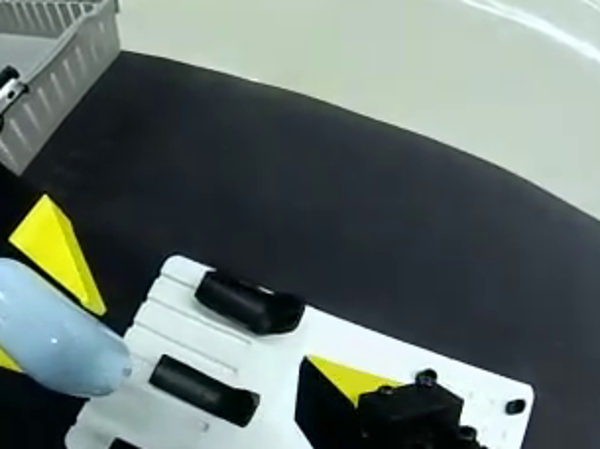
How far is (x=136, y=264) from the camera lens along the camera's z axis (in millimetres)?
283

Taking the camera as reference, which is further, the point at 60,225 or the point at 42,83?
the point at 42,83

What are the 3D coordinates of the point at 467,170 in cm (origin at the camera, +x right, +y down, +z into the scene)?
(15.6, -4.6, 35.7)

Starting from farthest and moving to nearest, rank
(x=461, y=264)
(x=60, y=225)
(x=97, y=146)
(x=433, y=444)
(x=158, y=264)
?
1. (x=97, y=146)
2. (x=461, y=264)
3. (x=158, y=264)
4. (x=60, y=225)
5. (x=433, y=444)

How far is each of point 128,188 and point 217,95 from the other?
127 mm

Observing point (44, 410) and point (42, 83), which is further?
point (42, 83)

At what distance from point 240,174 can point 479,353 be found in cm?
23.3

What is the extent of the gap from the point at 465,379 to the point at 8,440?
31.8cm

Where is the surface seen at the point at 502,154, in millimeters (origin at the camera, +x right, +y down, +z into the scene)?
(771, -241, 1400)

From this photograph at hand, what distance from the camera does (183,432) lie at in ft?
0.750

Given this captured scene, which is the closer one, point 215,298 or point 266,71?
point 215,298

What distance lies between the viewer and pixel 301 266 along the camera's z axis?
0.297 m

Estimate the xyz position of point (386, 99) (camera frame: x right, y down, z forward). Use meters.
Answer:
(0.339, -0.444, 1.472)

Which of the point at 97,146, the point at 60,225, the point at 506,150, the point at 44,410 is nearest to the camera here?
the point at 60,225

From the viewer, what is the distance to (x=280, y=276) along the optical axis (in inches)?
11.47

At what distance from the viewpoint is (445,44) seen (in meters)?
1.693

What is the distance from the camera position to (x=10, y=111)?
0.878ft

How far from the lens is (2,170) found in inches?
4.98

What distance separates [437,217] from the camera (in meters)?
0.329

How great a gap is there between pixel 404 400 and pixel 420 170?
293 mm

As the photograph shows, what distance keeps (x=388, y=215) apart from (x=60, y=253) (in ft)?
0.844

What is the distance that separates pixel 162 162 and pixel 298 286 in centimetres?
15.3

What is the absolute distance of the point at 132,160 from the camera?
0.329 m
